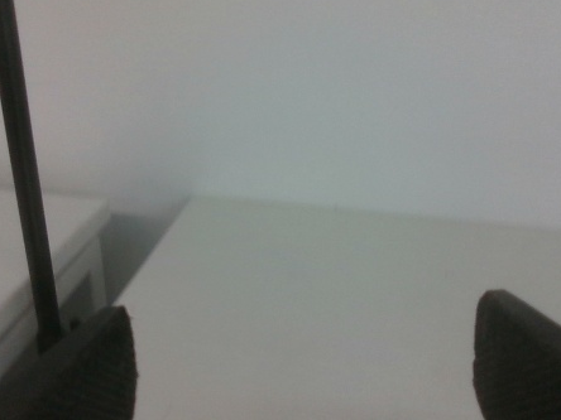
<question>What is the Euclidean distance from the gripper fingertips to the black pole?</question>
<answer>398mm</answer>
